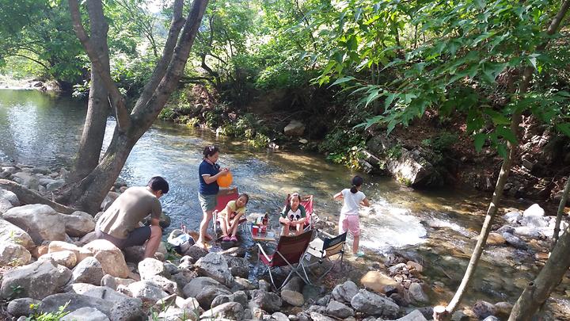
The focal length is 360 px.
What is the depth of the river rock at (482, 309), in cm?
502.3
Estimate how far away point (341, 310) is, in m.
4.668
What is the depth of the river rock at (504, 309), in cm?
512.9
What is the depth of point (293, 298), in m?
5.047
